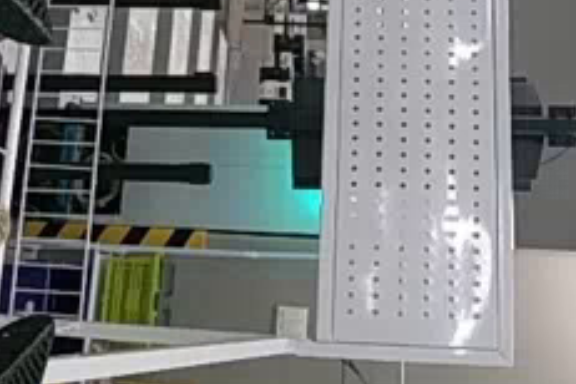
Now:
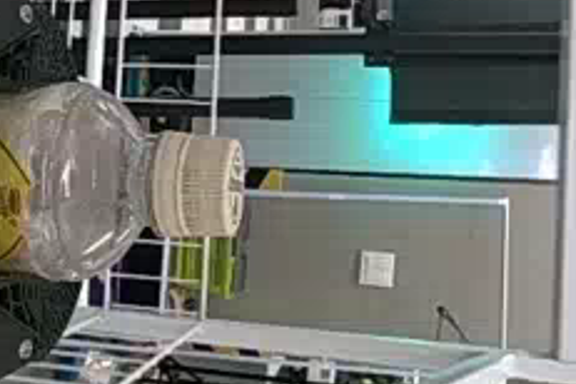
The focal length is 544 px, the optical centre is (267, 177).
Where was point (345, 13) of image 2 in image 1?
[284, 85]
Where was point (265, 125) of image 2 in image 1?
[186, 189]
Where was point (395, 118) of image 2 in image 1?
[296, 184]
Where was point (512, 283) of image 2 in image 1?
hidden
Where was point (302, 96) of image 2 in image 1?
[221, 163]
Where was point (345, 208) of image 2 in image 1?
[262, 265]
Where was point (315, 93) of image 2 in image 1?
[232, 161]
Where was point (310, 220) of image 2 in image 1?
[230, 277]
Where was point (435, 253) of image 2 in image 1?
hidden
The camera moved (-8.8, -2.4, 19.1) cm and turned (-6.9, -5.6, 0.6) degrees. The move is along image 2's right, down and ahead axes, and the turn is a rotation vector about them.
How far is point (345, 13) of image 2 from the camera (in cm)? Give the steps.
Match in image 1: (284, 85)
Lens distortion: small
Corrected for the turn = (284, 85) rotated by (6.9, 5.6, -0.6) degrees = (338, 14)
Disparity in x = 338 − 345 = -7 px, too small to triangulate
Depth ≈ 841.3 cm
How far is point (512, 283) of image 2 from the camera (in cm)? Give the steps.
Match in image 1: hidden, so can't triangulate
Depth ≈ 188.6 cm
